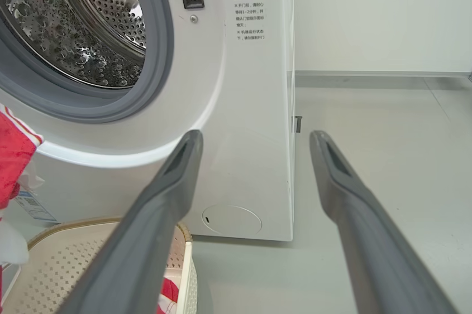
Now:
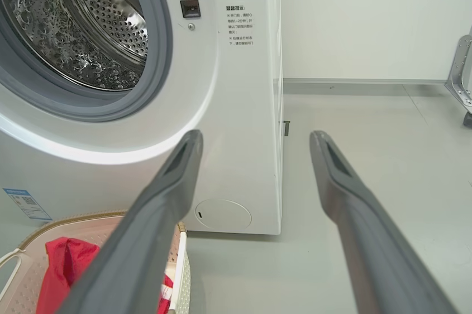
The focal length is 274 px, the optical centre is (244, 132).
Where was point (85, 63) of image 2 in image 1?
[87, 58]
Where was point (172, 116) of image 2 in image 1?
[175, 118]
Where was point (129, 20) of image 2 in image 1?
[132, 11]
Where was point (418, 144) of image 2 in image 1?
[439, 142]
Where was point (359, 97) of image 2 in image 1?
[375, 91]
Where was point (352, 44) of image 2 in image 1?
[370, 34]
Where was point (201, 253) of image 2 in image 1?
[208, 259]
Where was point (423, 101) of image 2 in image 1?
[445, 94]
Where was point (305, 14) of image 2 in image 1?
[319, 2]
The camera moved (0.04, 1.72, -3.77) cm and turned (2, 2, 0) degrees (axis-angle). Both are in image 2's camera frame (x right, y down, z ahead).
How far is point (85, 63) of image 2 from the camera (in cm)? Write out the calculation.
Match in image 1: (87, 58)
Lens distortion: small
Without the rotation = (87, 58) rotated by (-2, -2, 0) degrees = (76, 67)
Disparity in x = 76 - 85 = -9 px, too small to triangulate
Depth: about 66.7 cm
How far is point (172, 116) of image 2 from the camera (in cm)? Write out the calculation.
Match in image 1: (175, 118)
Lens distortion: small
Without the rotation = (175, 118) rotated by (-2, -2, 0) degrees = (165, 127)
Disparity in y = 127 - 116 = 11 px
Pixels from centre = 127 - 132 = -5 px
Depth = (focal length * move down - pixels from centre * move ahead) / disparity = (274 * 1.72 - (-5) * (-3.77)) / 11 = (471.28 - 18.85) / 11 = 452.43 / 11 = 41.1 cm
